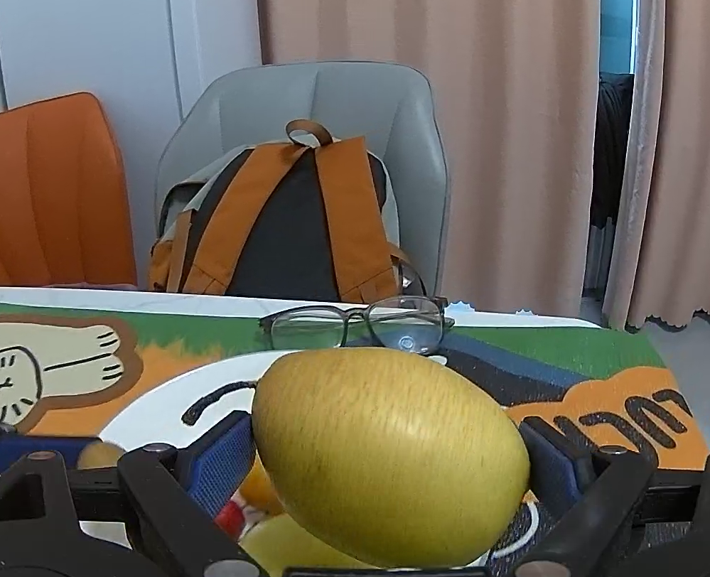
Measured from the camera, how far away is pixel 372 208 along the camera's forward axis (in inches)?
25.34

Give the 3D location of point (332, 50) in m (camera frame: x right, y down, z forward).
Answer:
(-0.065, -0.631, 1.312)

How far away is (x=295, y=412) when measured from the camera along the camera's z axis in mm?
114

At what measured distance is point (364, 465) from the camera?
4.15 inches

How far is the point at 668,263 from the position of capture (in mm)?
1425

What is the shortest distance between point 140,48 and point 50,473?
41.43 inches

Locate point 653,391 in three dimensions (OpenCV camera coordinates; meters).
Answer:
(0.198, 0.069, 0.309)

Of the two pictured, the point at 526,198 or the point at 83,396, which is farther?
the point at 526,198

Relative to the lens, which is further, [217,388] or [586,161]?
[586,161]

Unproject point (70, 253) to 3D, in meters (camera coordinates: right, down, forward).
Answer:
(-0.589, -0.073, 0.984)

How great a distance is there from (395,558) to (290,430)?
0.121 ft

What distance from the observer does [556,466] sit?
0.096 metres

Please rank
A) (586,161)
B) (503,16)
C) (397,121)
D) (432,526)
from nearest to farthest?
(432,526), (397,121), (503,16), (586,161)

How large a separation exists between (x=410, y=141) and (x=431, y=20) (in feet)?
2.438

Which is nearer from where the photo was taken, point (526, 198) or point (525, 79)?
point (525, 79)

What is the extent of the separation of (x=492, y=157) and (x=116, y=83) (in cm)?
96.0

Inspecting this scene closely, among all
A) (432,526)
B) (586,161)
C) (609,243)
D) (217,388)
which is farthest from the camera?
(609,243)

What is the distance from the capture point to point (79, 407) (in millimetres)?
332

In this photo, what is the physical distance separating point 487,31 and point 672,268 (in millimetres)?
907

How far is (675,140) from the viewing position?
1.228 metres

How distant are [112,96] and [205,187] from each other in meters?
0.441

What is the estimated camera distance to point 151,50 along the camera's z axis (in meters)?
0.920

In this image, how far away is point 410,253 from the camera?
0.685 metres
